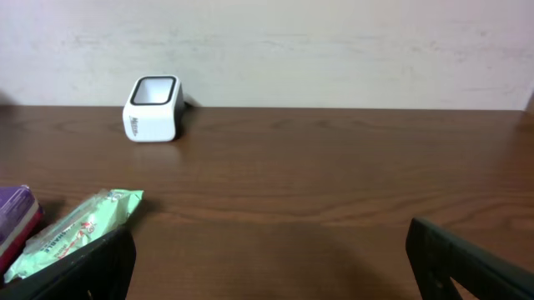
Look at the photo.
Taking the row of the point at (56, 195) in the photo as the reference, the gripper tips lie below it.
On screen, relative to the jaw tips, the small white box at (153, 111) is higher.
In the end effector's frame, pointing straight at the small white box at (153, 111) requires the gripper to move down.
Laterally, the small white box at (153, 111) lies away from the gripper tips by 0.190 m to the left.
